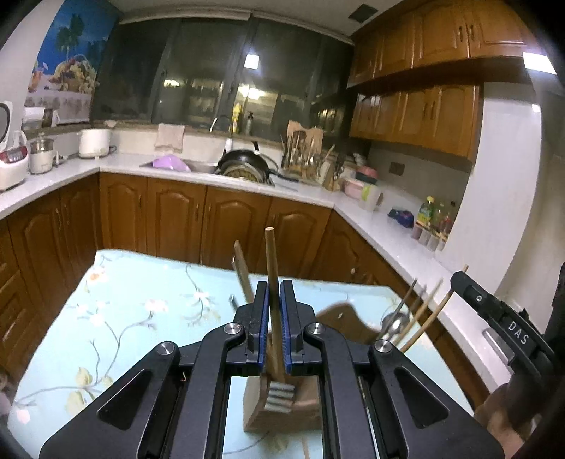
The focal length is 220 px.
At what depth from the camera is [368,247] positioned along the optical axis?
2.746 ft

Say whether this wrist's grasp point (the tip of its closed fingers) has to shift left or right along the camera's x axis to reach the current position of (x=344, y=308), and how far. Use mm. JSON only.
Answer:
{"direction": "right", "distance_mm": 67}

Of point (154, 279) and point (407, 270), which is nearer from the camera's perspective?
point (154, 279)

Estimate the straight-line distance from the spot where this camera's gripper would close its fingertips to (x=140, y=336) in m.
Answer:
0.28

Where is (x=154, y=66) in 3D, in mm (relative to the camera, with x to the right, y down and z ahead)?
(-1027, -1449, 1278)

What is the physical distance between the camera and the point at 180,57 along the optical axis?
1.29 m

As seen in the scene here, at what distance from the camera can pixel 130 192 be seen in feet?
3.43

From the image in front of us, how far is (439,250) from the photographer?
0.77 m

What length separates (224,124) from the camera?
1477 millimetres

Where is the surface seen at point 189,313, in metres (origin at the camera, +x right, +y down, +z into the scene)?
(-0.146, 0.145, 0.350)

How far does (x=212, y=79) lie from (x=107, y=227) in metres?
1.39

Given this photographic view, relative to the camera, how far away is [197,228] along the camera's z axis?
3.904 feet

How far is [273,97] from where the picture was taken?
1550 mm

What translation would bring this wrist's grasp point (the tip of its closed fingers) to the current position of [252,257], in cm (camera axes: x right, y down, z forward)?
(-11.8, 12.2, 117.8)

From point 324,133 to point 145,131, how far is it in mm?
1494

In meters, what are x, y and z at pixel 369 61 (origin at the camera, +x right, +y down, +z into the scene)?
(0.711, -1.236, 1.098)

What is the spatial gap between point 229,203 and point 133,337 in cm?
94.2

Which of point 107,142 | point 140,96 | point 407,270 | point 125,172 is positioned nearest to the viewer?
point 407,270

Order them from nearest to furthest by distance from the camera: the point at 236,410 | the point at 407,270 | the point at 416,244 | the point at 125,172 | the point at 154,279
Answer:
1. the point at 236,410
2. the point at 154,279
3. the point at 407,270
4. the point at 416,244
5. the point at 125,172

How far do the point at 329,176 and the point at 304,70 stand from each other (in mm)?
974

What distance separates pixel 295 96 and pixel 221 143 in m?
0.75

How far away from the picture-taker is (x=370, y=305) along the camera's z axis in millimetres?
476

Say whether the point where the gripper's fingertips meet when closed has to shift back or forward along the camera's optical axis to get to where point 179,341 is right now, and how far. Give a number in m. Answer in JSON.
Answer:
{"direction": "forward", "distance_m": 0.159}

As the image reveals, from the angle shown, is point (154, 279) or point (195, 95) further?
point (195, 95)

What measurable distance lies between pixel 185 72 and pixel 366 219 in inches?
70.41

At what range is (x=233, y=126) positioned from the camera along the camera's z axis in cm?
144.3

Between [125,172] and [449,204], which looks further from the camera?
[125,172]
